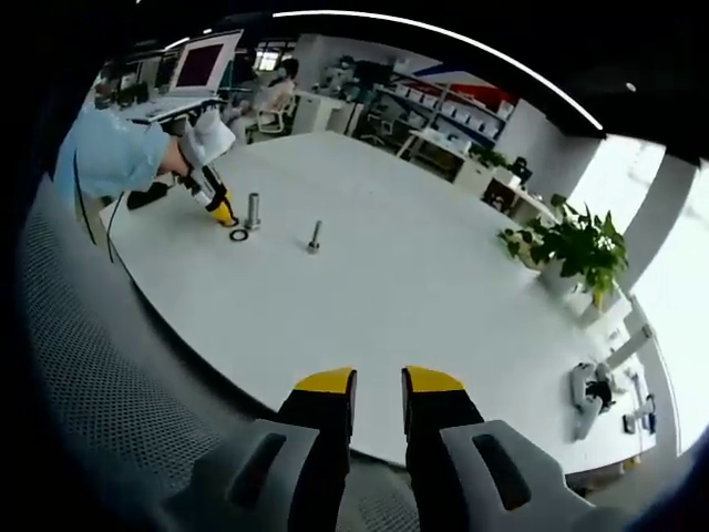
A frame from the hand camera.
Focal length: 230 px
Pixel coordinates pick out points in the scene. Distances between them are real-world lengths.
how far away is the spot at pixel (408, 180) from the spot at pixel (496, 187)
Roughly 3614 mm.
What's the z-distance of the spot at pixel (408, 180) from the camera?
Approximately 888 mm.
The spot at pixel (496, 187) and the spot at pixel (224, 357): which of them is farther from the lens?
I think the spot at pixel (496, 187).
How far apart, point to point, are the spot at pixel (541, 394) and the spot at pixel (534, 334)?
Looks like 165 mm.
How much farther into the scene does the spot at pixel (534, 334) lie than the spot at pixel (541, 394)?
by 128 mm
